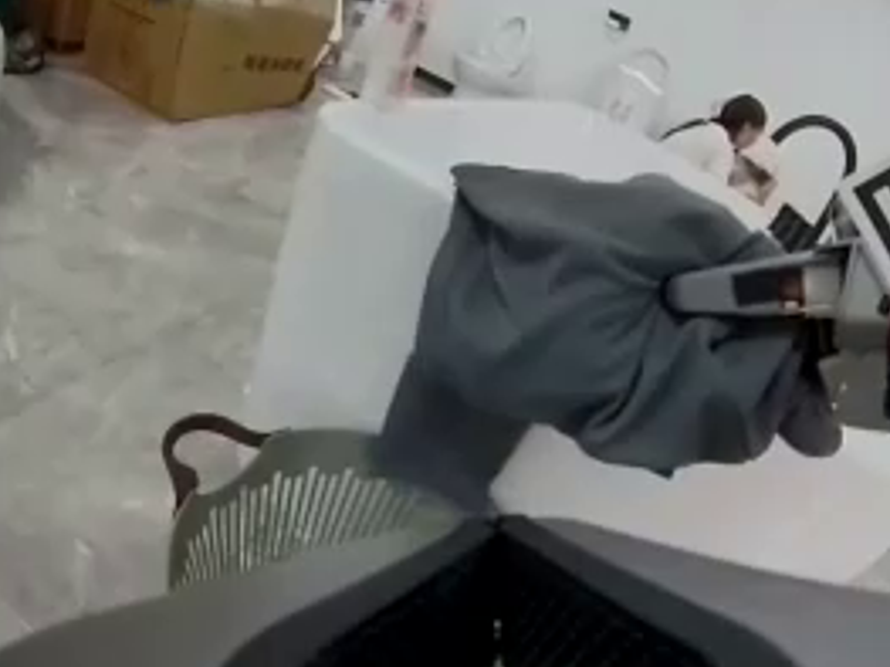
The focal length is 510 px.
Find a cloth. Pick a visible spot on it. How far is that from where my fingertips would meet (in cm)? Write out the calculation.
Where the fingertips would meet: pixel (512, 509), depth ≈ 11.0 cm
Cloth: pixel (546, 319), depth ≈ 33.5 cm
Ahead = object depth − fingertip depth = 33.5 − 11.0 = 22.5 cm
Right of the fingertips ≈ 3.8 cm
Down from the fingertips ≈ -2.4 cm
Total distance = √(ahead² + right² + down²) = √(22.5² + 3.8² + (-2.4)²) = 22.9 cm
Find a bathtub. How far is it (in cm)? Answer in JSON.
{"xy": [373, 194], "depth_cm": 46.7}
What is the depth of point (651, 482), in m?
0.455
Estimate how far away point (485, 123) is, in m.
0.903
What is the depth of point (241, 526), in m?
0.465
